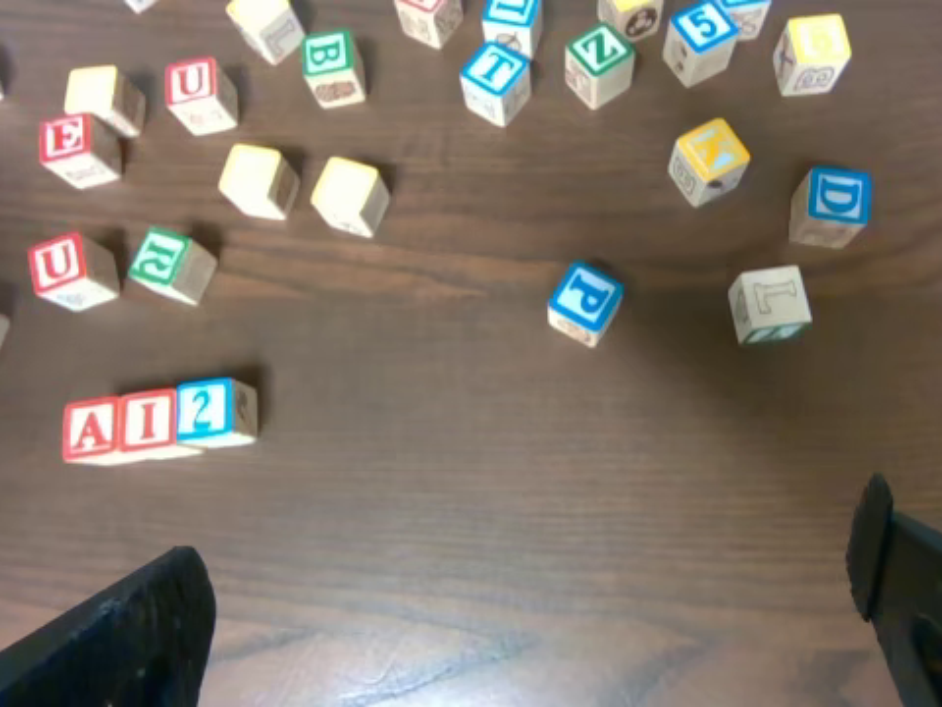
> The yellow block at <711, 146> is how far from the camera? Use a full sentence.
The z-distance from the camera to the yellow block at <711, 146> is 0.342 m.
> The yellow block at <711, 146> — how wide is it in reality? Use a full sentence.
To grasp the yellow block at <711, 146>, the gripper must open about 0.029 m.
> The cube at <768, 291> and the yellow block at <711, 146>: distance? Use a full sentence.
Measured point to point, the cube at <768, 291> and the yellow block at <711, 146> are 0.086 m apart.
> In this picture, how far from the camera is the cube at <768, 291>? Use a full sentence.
Looking through the camera, the cube at <768, 291> is about 0.319 m away.
